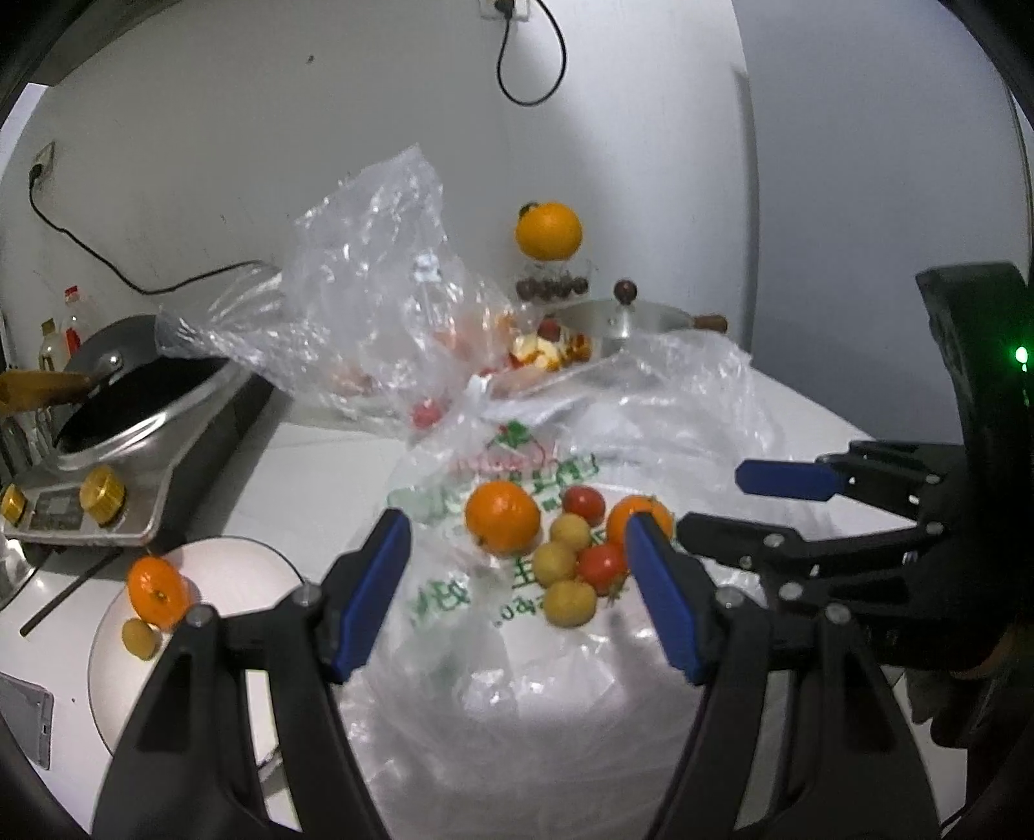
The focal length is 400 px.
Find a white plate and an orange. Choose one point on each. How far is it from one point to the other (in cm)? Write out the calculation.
White plate: at (238, 576), depth ≈ 19.1 cm
Orange: at (504, 517), depth ≈ 21.3 cm
Difference across the image ≈ 17.4 cm
Depth difference = 21.3 - 19.1 = 2.2 cm
Straight-line distance = √(difference across the image² + depth difference²) = √(17.4² + 2.2²) = 17.5 cm
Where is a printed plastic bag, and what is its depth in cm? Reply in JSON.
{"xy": [375, 322], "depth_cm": 33.5}
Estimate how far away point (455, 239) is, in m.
0.594
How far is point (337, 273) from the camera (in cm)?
29.8
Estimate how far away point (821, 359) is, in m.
0.478
